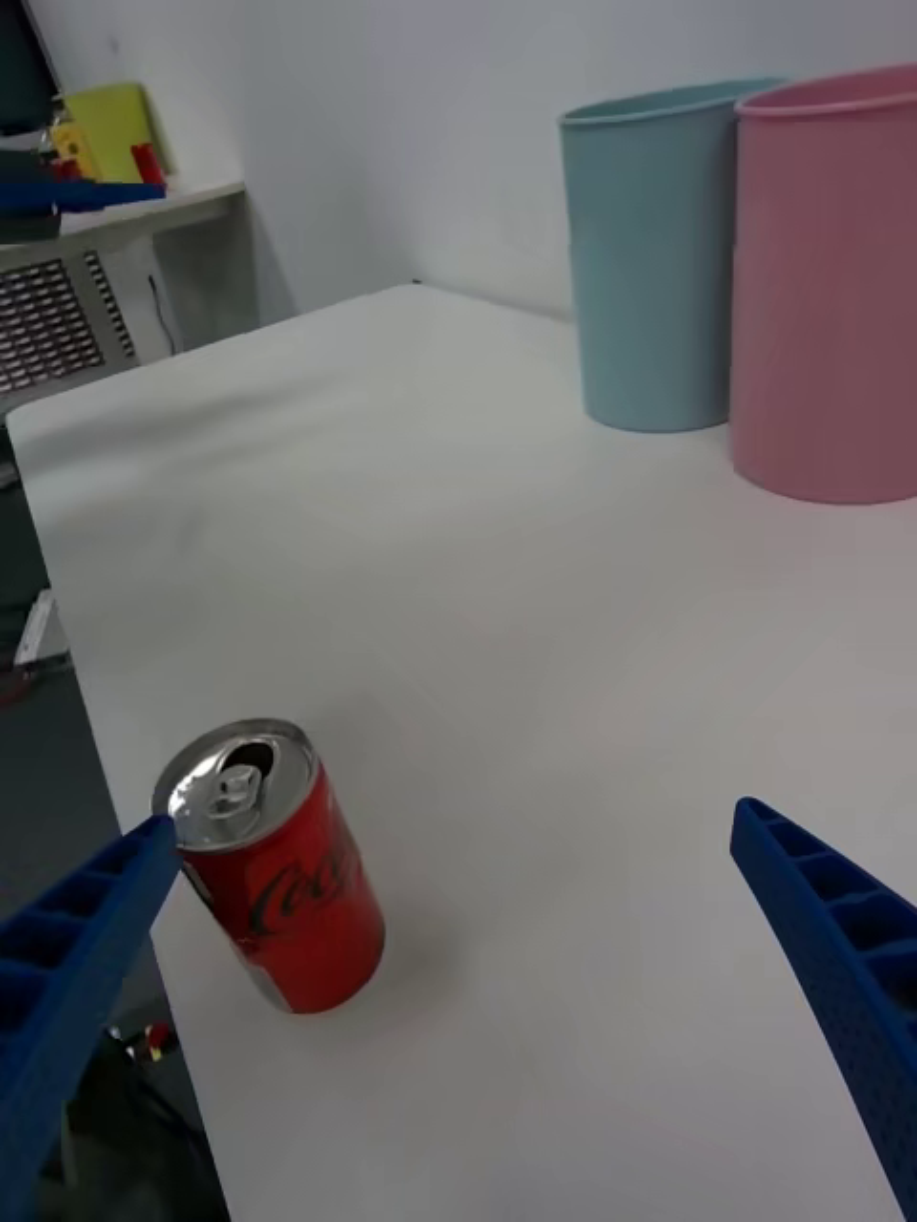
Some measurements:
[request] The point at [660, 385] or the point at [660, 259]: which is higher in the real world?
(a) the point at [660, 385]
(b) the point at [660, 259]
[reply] b
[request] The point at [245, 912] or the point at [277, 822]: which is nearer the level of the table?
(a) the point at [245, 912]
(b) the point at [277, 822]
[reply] a
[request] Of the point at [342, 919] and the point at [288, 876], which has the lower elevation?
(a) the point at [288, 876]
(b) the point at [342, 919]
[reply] b
